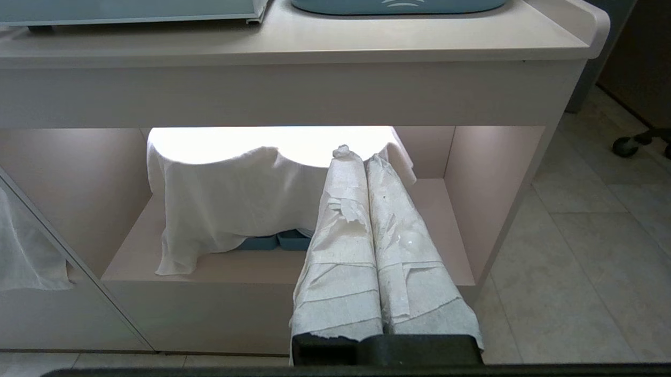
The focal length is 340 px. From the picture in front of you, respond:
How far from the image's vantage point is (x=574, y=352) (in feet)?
3.341

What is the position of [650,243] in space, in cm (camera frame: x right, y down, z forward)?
(116.3, 20.3, 127.7)

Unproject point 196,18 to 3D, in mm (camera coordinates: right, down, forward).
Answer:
(-184, -225, 458)

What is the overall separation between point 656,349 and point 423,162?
0.889 m

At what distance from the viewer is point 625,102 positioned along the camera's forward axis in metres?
1.896

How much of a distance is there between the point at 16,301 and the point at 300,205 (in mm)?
745

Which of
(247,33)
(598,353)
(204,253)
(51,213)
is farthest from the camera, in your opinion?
(598,353)

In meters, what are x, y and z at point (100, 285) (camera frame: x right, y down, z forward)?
(-0.534, 0.221, 0.786)

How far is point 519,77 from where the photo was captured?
43.1 centimetres

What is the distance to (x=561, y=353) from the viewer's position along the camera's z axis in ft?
3.334

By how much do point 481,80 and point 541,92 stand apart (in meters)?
0.082

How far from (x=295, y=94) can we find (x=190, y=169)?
33.9 centimetres

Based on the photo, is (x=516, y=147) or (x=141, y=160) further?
(x=141, y=160)

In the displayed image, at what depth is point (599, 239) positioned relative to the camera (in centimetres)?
129.4

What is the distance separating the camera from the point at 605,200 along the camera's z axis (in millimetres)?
1423

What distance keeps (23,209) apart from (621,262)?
1.704m

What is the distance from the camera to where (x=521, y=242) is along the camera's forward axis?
1.291 metres

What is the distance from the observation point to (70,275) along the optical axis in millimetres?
774

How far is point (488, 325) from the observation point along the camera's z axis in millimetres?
1074

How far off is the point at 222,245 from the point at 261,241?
0.086 m

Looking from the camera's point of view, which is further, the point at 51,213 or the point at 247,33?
the point at 51,213

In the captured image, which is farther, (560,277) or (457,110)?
(560,277)

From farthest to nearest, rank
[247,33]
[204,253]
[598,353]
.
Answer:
[598,353]
[204,253]
[247,33]
